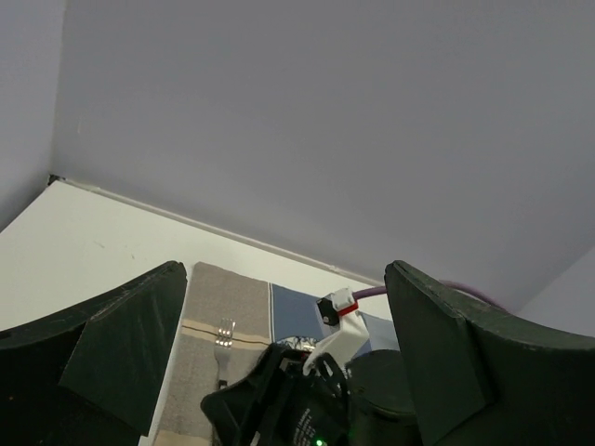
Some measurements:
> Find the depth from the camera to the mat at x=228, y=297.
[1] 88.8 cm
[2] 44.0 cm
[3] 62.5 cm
[3]
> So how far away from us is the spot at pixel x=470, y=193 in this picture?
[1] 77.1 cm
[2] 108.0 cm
[1]
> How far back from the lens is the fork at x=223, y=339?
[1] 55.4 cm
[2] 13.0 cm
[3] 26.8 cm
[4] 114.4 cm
[1]
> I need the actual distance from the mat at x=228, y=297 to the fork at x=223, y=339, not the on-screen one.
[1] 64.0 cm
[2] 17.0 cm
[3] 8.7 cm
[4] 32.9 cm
[3]
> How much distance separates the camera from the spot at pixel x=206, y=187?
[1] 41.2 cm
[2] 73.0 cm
[2]
